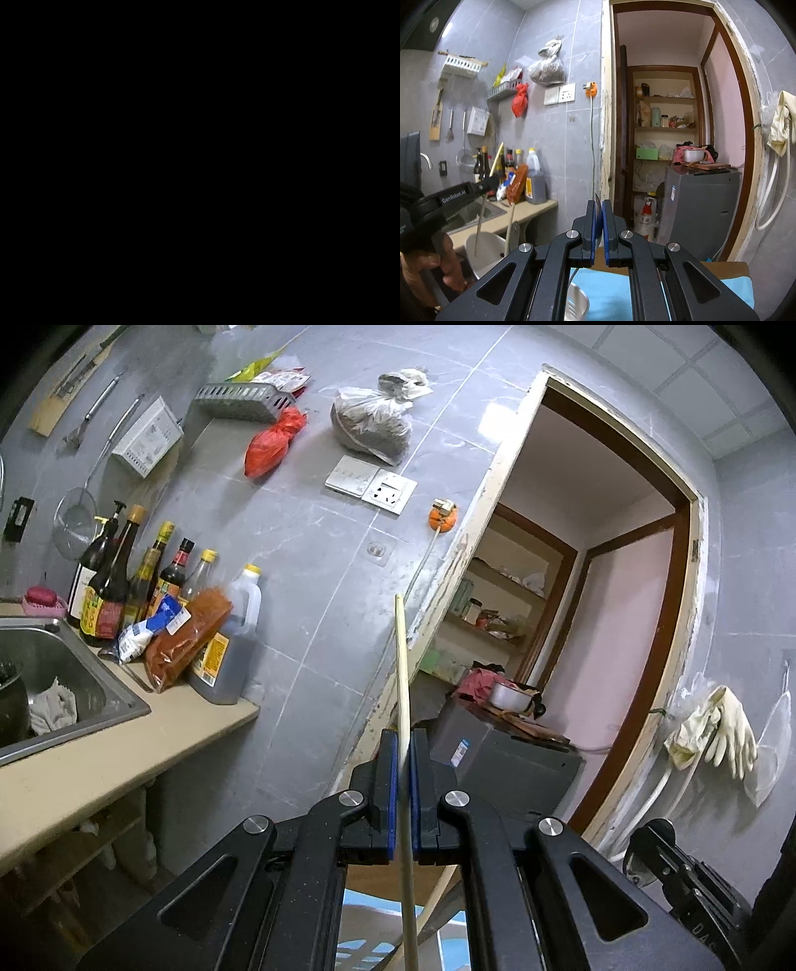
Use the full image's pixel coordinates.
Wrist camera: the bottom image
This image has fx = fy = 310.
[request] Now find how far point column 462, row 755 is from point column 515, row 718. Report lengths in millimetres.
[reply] 303 millimetres
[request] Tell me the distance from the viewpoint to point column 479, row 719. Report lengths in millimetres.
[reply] 1050 millimetres
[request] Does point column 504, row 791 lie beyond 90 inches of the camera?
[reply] no
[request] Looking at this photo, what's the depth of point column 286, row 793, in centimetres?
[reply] 57.9 centimetres
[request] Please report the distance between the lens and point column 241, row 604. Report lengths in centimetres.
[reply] 47.6 centimetres
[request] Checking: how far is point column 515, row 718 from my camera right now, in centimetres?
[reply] 116.3 centimetres
